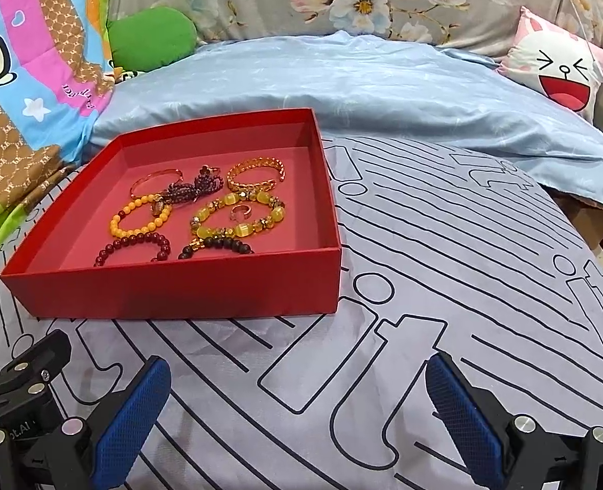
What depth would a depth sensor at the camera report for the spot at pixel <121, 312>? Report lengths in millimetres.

I'd estimate 176 millimeters.

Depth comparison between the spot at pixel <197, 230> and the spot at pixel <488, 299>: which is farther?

The spot at pixel <197, 230>.

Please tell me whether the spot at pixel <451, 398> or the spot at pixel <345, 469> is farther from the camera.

The spot at pixel <345, 469> lies farther out.

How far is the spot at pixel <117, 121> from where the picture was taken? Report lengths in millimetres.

452 millimeters from the camera.

